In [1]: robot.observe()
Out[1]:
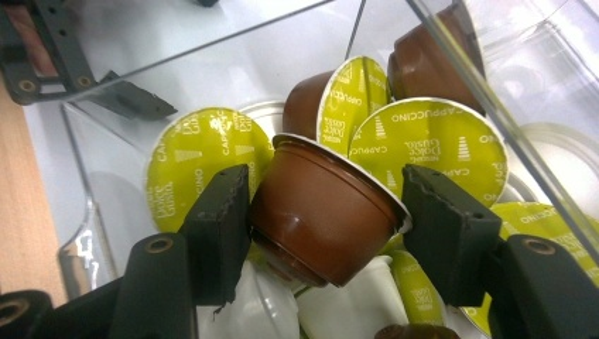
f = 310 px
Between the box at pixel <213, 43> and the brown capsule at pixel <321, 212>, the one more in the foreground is the brown capsule.
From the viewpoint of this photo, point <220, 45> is 21.8 cm away.
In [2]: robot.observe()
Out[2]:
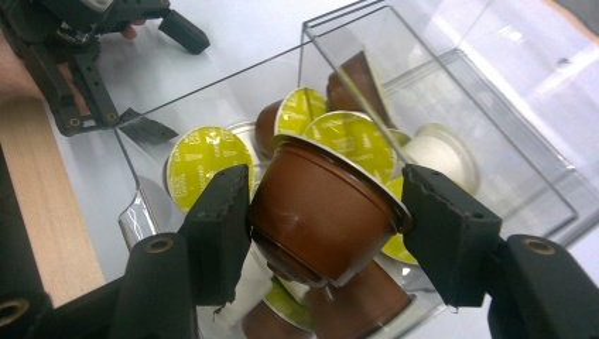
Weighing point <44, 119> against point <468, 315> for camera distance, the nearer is point <468, 315>.
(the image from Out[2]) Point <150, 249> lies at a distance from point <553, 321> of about 7.3 cm.
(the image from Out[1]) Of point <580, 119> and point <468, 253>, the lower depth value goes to point <468, 253>.
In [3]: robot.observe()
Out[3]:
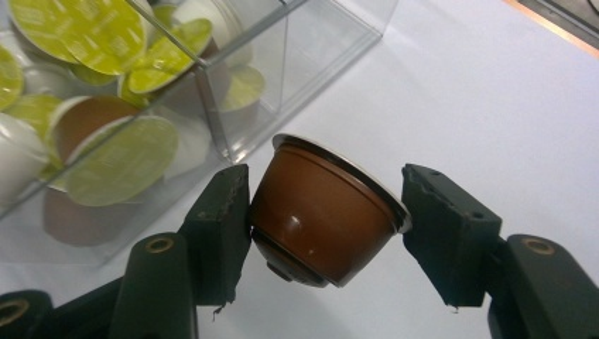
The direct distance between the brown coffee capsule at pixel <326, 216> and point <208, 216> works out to 2.9 cm.
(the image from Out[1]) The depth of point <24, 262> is 18.5 cm.
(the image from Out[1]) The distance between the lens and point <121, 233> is 17.5 cm.
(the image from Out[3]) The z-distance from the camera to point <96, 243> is 17.5 cm.
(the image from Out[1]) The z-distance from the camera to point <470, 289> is 7.2 cm.
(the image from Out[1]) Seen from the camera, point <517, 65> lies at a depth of 22.1 cm.
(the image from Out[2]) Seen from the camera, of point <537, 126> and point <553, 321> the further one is point <537, 126>.
